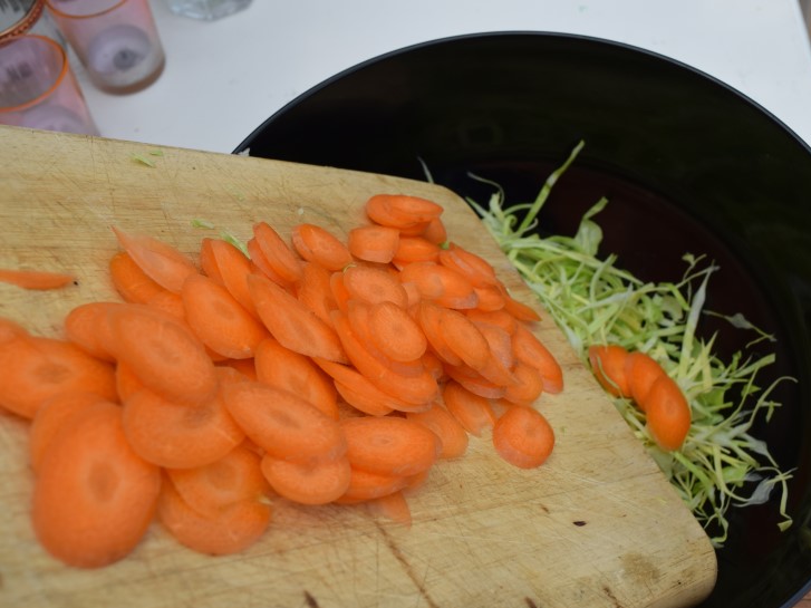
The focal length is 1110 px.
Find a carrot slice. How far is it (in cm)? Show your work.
Location: (93, 491)
Endpoints: (86, 567), (102, 403)
Size in pixels = √((102 − 86)² + (567 − 403)²) = 165 px
Real size ≈ 4.5 cm
Distance = focal length × real size ÷ size in pixels = 1110 × 4.5 ÷ 165 = 30.3 cm
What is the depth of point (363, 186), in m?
0.446
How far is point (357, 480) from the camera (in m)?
0.345
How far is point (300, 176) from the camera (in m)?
0.429
